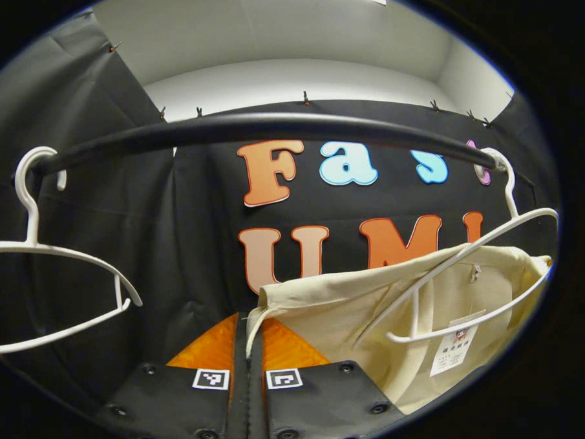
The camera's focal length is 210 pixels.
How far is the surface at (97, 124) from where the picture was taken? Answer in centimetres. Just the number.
34
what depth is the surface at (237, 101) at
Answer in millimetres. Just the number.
1085
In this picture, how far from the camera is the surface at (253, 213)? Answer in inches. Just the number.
32
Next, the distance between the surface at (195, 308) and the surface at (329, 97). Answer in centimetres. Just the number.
151
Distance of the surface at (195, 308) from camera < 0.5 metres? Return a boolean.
false
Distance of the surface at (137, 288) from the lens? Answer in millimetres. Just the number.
486
